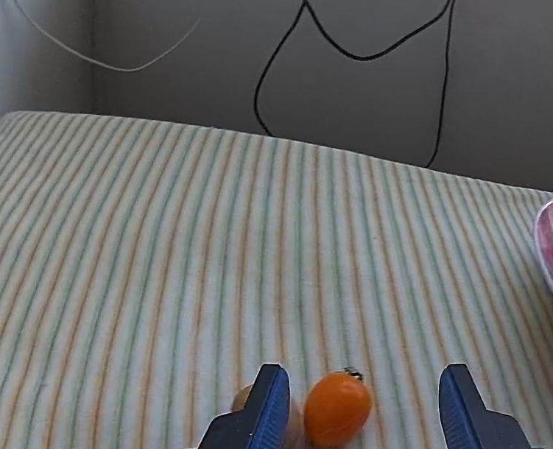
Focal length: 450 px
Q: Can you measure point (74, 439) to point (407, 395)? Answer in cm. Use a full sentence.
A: The real-world distance between point (74, 439) and point (407, 395) is approximately 13.8 cm.
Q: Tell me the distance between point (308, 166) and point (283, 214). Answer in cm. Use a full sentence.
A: Going straight from point (308, 166) to point (283, 214) covers 5.2 cm.
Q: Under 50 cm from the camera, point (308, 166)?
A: Yes.
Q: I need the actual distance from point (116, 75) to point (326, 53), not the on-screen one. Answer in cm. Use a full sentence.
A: Point (116, 75) and point (326, 53) sit about 24.6 cm from each other.
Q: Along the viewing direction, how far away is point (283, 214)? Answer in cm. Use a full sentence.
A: Point (283, 214) is at a depth of 25.4 cm.
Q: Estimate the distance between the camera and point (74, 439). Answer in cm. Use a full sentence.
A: The camera depth at point (74, 439) is 14.4 cm.
